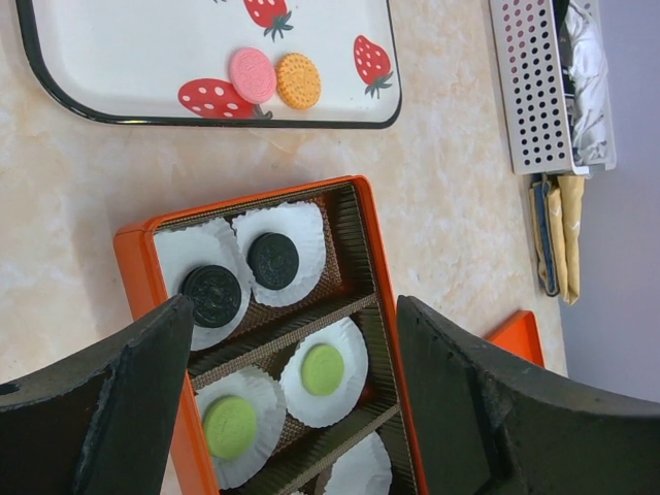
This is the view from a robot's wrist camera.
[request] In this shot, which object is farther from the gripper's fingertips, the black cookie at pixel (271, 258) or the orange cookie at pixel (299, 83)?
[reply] the orange cookie
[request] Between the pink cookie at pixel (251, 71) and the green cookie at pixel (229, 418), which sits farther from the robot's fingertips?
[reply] the pink cookie
